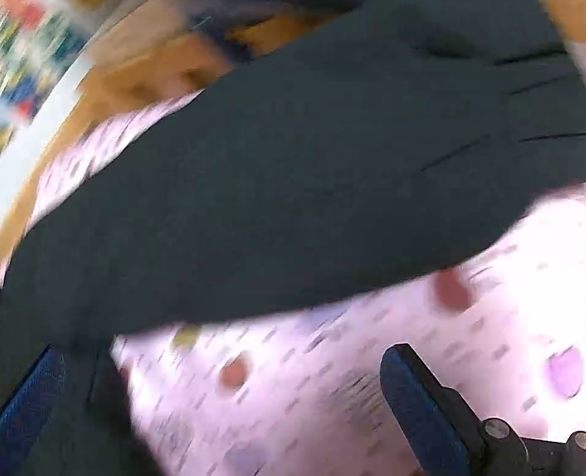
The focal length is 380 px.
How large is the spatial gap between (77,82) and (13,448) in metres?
0.844

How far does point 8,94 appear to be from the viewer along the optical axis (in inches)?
23.28

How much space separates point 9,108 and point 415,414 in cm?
87.5

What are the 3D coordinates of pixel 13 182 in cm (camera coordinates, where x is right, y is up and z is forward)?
(-60.1, 12.5, 64.6)

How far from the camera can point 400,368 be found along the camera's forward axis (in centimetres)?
10.4

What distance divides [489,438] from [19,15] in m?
0.949

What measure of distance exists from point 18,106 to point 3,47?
0.479ft

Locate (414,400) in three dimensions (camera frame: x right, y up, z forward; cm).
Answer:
(3.5, -4.4, 9.3)

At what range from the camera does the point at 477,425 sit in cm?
7.3

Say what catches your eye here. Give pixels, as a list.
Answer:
- sheet [491,366]

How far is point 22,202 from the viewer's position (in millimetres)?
622

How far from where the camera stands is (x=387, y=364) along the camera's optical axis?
114 millimetres

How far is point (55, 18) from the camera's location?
1.996 feet

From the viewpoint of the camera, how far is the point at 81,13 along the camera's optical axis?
64.3cm

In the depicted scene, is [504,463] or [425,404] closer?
[504,463]

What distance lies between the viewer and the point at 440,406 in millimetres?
82
